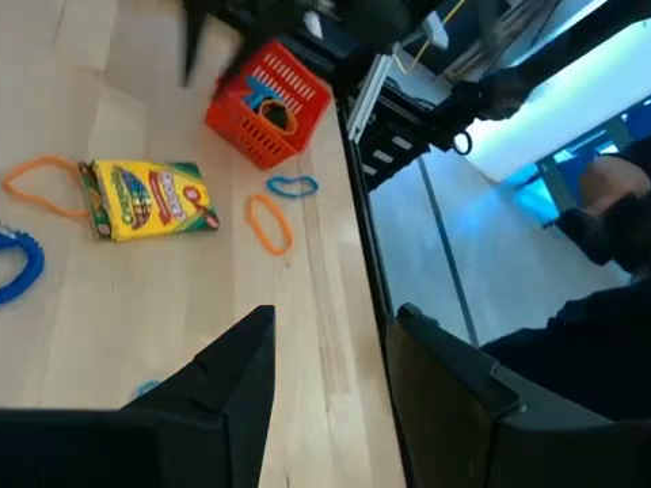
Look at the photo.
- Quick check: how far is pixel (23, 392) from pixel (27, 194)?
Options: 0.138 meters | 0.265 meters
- 0.138 meters
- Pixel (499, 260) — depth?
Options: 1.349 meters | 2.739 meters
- 2.739 meters
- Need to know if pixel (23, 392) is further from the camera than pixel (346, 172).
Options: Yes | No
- No
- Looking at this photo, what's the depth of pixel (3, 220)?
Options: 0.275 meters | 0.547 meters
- 0.275 meters
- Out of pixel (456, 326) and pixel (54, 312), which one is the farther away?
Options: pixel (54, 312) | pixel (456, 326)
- pixel (456, 326)
